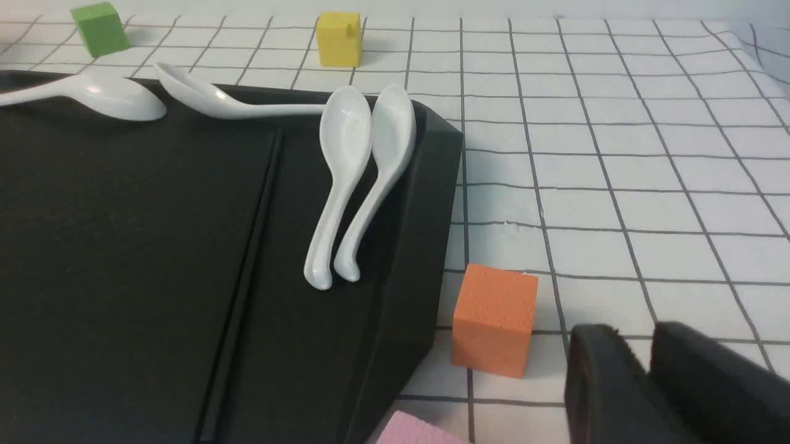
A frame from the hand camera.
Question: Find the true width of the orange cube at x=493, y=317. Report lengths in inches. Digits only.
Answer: 1.3

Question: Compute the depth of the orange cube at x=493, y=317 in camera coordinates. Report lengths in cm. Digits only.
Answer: 24.2

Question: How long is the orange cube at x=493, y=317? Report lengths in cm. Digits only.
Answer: 4.9

